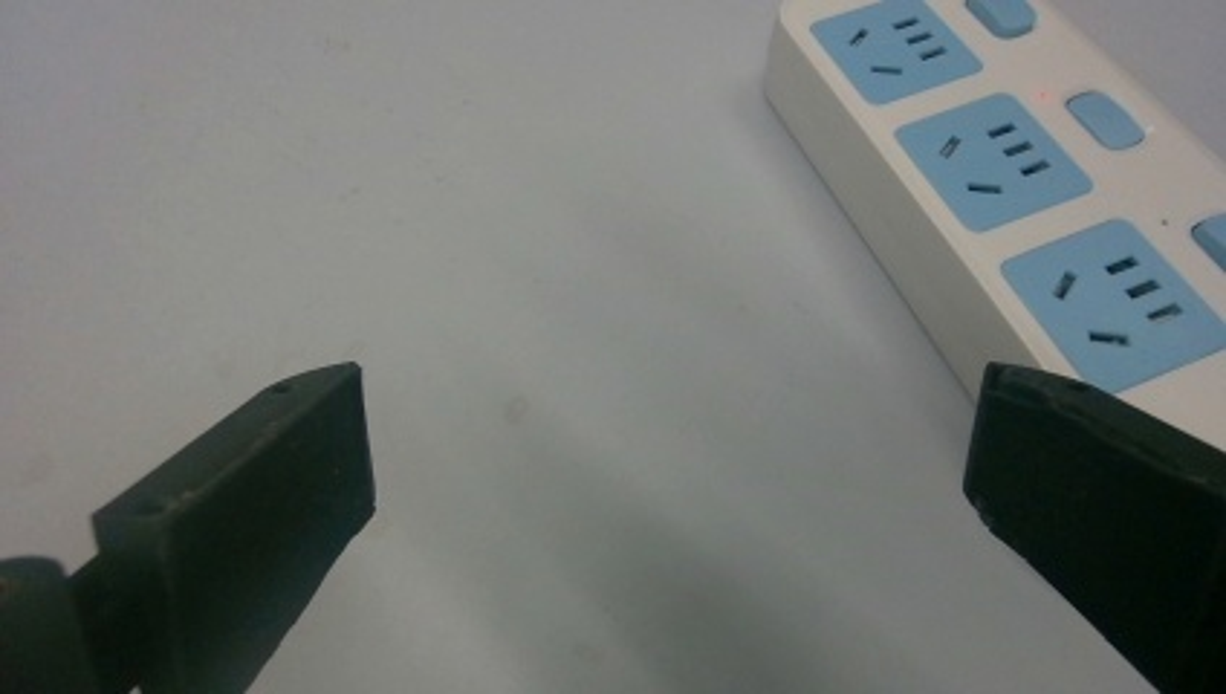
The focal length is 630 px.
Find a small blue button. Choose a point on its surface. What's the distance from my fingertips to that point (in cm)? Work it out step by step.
Where the fingertips would meet: pixel (661, 383), depth ≈ 11.2 cm
Small blue button: pixel (1097, 108), depth ≈ 15.5 cm
Forward = object depth - fingertip depth = 15.5 - 11.2 = 4.3 cm
Right of the fingertips ≈ 11.2 cm
Down from the fingertips ≈ -6.6 cm
Distance = √(forward² + right² + down²) = √(4.3² + 11.2² + (-6.6)²) = 13.7 cm
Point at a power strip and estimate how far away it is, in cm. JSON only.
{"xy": [1025, 180], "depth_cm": 14.6}
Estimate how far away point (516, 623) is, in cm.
13.7
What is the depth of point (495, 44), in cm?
21.9
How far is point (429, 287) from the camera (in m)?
0.18
